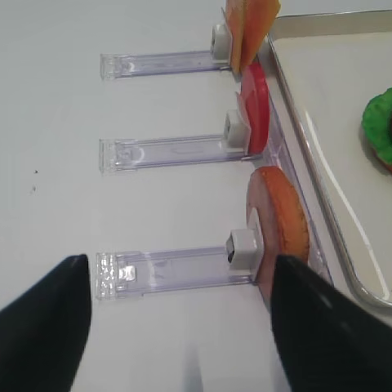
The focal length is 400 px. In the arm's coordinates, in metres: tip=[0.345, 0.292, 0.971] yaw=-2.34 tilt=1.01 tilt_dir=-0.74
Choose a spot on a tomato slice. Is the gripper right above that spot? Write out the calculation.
Tomato slice: pixel (256, 118)
Where the gripper would land: (192, 387)
Error right in the image ≈ 0.064 m
Error up in the image ≈ 0.204 m
Image right, in the arm's axes = (cos(yaw), sin(yaw)) = (cos(-2.34), sin(-2.34)) = (-0.696, -0.718)
Image up, in the arm's axes = (-sin(yaw), cos(yaw)) = (0.718, -0.696)
Move = error right × image right + error up × image up = 0.064 × (-0.696, -0.718) + 0.204 × (0.718, -0.696) = (0.102, -0.188) m
Goal = tip + move = (0.345, 0.292) + (0.102, -0.188) = (0.447, 0.104) m
Length of the move = √(0.102² + (-0.188)²) = 0.214 m
Lined up (within 0.02 m)? 0.214 ≥ 0.02, so no
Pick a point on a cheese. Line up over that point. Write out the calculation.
Cheese: pixel (251, 24)
Where the gripper would land: (192, 387)
Error right in the image ≈ 0.073 m
Error up in the image ≈ 0.329 m
Image right, in the arm's axes = (cos(yaw), sin(yaw)) = (cos(-2.34), sin(-2.34)) = (-0.696, -0.718)
Image up, in the arm's axes = (-sin(yaw), cos(yaw)) = (0.718, -0.696)
Move = error right × image right + error up × image up = 0.073 × (-0.696, -0.718) + 0.329 × (0.718, -0.696) = (0.185, -0.281) m
Goal = tip + move = (0.345, 0.292) + (0.185, -0.281) = (0.530, 0.011) m
Length of the move = √(0.185² + (-0.281)²) = 0.336 m
Lined up before the move (within 0.02 m)? 0.336 ≥ 0.02, so no
